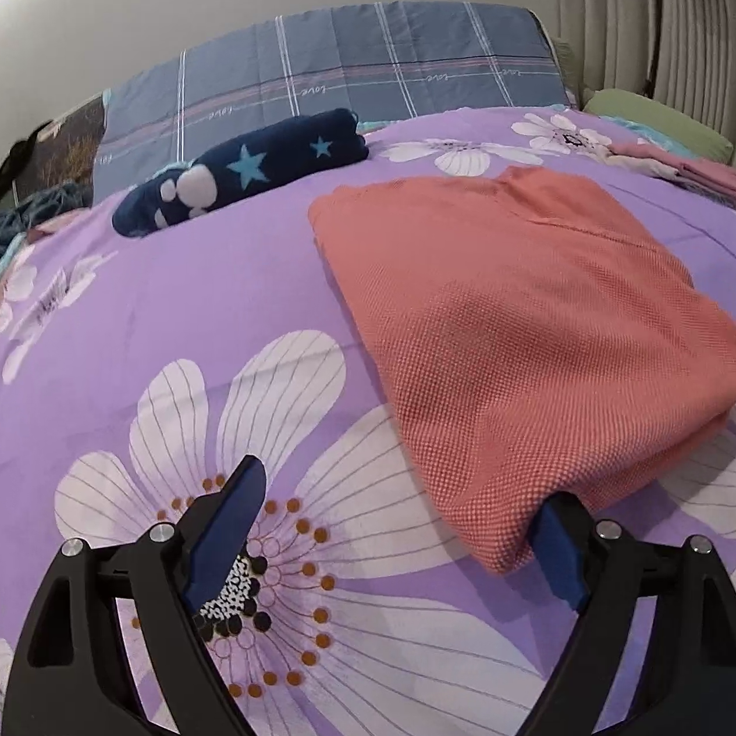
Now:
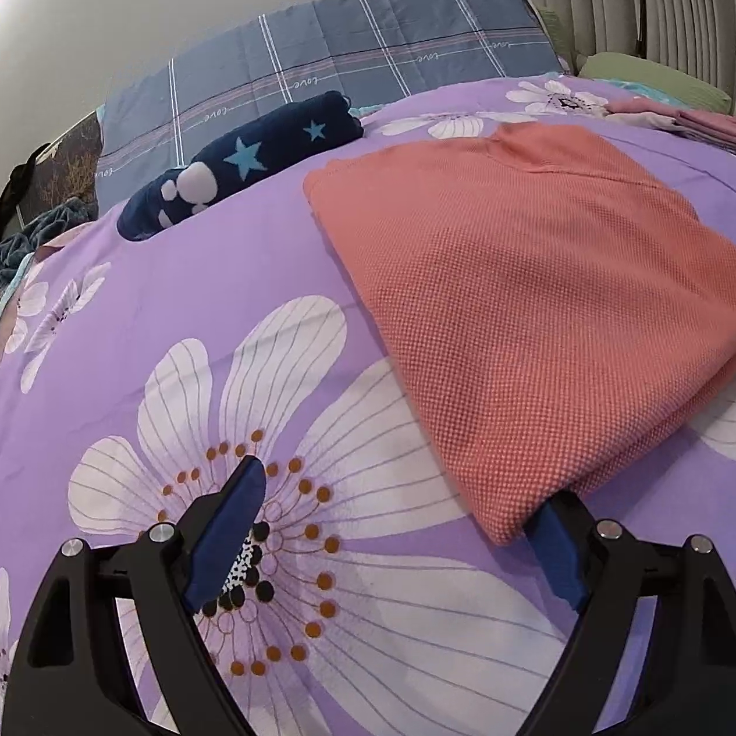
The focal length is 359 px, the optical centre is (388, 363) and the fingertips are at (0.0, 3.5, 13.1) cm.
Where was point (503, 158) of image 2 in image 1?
[509, 204]
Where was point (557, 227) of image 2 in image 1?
[557, 287]
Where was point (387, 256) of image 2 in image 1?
[391, 301]
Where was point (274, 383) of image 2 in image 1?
[273, 418]
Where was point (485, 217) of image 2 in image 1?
[489, 270]
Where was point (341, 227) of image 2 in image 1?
[345, 263]
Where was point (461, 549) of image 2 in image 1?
[452, 594]
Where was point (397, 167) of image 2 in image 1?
[404, 204]
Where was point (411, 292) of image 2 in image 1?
[412, 341]
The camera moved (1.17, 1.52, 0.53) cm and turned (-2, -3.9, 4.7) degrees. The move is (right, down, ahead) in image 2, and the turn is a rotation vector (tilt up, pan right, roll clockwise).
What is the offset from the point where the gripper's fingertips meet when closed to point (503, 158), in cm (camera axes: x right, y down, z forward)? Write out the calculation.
In image 1: (509, 204)
Lens distortion: too large to triangulate
Estimated depth ~ 21.4 cm
Right of the camera ~ 8.1 cm
Down from the camera ~ -14.5 cm
From the fingertips = (right, down, depth) - fingertips = (8.1, -14.5, 21.4) - (0.0, 3.5, 13.1) = (8.1, -18.0, 8.3) cm
Would the fingertips close on that exact spot? no
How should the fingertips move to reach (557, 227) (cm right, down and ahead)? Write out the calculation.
In image 1: (557, 287)
Lens distortion: too large to triangulate
Estimated depth ~ 14.4 cm
Right of the camera ~ 7.8 cm
Down from the camera ~ -6.3 cm
From the fingertips = (right, down, depth) - fingertips = (7.8, -6.3, 14.4) - (0.0, 3.5, 13.1) = (7.8, -9.8, 1.3) cm
Would the fingertips close on that exact spot? no
